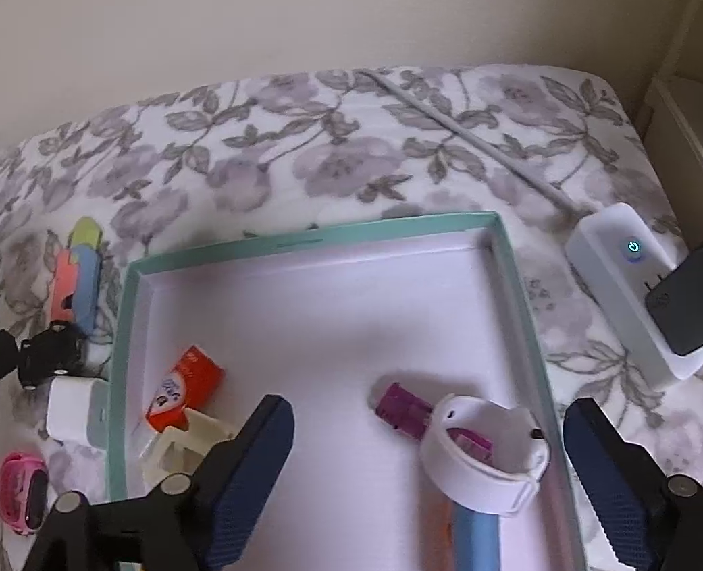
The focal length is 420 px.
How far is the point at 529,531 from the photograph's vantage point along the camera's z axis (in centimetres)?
16.9

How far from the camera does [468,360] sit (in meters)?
0.216

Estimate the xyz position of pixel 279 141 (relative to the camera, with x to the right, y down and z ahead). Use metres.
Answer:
(-0.060, -0.113, 0.315)

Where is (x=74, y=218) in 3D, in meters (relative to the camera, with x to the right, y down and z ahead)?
(-0.253, -0.059, 0.312)

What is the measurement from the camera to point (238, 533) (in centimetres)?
7.1

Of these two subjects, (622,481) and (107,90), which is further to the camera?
(107,90)

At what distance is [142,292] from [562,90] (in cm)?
37.9

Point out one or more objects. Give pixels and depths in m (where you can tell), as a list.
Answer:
- smooth white plastic band (485,460)
- smooth pale-lined card tray (323,244): 0.243 m

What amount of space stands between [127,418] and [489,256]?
9.37 inches

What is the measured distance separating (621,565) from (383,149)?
0.315 metres

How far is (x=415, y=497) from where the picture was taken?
0.611 feet

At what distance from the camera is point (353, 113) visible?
0.321 metres

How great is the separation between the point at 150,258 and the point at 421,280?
0.552ft

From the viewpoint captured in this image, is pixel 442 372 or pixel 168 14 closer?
pixel 442 372

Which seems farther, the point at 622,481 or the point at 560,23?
the point at 560,23

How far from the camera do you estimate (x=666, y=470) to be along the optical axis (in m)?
0.168

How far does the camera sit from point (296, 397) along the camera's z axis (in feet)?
0.717

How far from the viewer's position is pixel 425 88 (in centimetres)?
32.9
